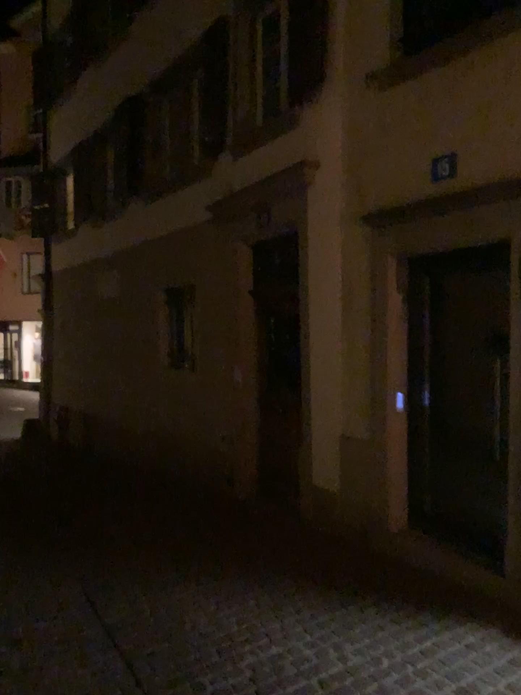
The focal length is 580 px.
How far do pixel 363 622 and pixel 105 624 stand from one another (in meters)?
1.49

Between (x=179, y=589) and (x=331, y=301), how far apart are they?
236cm

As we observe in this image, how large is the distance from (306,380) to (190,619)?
2.07m

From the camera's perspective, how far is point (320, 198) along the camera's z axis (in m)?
4.62

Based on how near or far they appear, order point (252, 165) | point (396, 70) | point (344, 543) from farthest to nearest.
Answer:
1. point (252, 165)
2. point (344, 543)
3. point (396, 70)

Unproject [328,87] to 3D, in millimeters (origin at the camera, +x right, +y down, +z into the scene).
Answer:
(519, -1904, 4391)

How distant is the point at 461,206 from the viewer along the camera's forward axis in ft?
11.7

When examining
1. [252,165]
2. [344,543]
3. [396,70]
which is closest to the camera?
[396,70]

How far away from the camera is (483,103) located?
3416mm

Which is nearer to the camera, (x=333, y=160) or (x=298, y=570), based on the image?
(x=298, y=570)

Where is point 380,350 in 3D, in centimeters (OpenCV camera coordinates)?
(88, 8, 424)

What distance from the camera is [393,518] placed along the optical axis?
4.18m

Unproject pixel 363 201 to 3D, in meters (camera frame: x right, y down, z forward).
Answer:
(0.76, -1.01, 4.26)

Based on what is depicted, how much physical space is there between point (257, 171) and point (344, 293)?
1.30 metres

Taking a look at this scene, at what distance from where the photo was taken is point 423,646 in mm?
2924

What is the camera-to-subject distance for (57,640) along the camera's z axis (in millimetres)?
3238

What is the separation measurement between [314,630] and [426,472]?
4.50 feet

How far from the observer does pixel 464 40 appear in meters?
3.50

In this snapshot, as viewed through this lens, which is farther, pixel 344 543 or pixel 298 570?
pixel 344 543

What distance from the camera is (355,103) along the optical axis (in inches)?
167

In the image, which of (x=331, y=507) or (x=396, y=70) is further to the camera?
(x=331, y=507)

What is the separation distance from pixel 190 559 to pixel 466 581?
197cm

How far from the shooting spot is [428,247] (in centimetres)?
380
